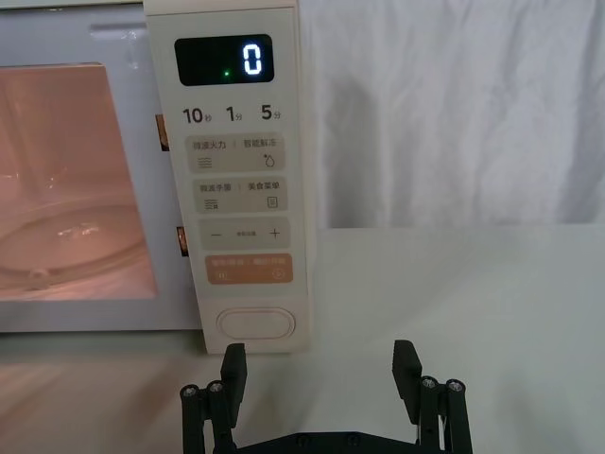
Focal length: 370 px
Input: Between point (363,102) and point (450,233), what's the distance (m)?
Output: 0.217 m
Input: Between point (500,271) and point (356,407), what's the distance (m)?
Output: 0.243 m
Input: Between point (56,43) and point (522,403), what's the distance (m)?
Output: 0.362 m
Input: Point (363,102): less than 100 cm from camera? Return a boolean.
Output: true
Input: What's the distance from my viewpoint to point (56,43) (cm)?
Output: 19.9 cm
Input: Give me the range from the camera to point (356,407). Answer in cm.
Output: 25.4 cm
